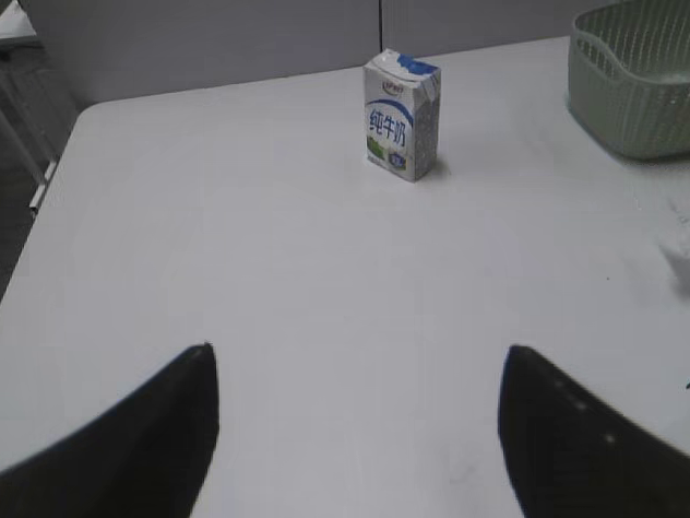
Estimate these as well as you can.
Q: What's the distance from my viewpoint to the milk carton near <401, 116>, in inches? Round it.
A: 19
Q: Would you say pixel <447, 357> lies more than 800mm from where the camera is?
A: No
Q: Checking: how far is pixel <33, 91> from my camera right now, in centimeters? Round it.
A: 134
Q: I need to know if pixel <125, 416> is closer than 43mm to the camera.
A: No
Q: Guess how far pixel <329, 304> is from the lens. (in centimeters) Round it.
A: 43
